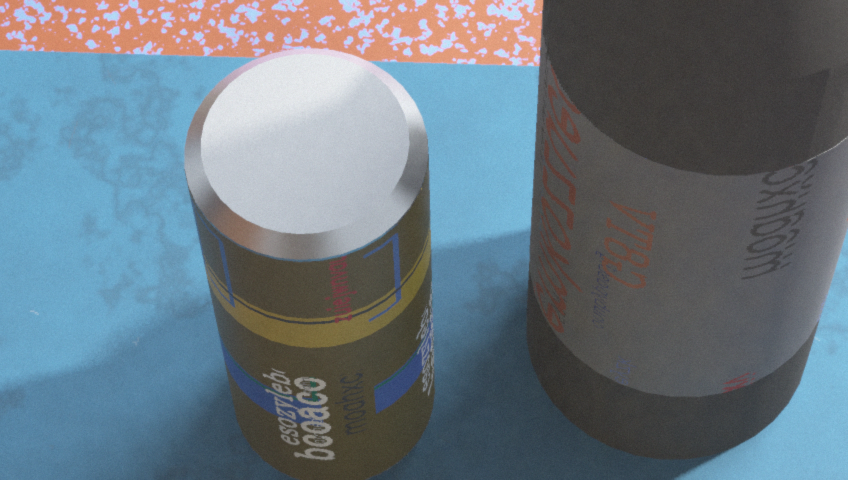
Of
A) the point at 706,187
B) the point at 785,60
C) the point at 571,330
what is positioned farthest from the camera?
the point at 571,330

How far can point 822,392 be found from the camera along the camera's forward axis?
2.052 ft

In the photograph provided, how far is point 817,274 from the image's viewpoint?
54.8 centimetres

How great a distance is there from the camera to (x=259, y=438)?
601 mm

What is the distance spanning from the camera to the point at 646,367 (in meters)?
0.57

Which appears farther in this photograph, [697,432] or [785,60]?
[697,432]

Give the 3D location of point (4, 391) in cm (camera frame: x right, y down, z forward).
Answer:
(-11.2, 4.0, 62.9)

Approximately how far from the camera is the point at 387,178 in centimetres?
50.4

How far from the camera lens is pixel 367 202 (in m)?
0.50

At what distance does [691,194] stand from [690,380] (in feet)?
0.30

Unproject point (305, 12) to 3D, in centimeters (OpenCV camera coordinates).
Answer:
(-3.4, -6.6, 68.5)

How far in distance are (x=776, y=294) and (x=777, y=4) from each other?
0.12 meters

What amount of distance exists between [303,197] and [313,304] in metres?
0.03

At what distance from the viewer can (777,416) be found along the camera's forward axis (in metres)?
0.62

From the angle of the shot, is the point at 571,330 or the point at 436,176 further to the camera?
the point at 436,176

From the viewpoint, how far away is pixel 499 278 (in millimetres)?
643

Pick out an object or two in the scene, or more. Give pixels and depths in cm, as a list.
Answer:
- can (318,259): 50.0 cm

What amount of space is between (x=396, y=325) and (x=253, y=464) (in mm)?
92
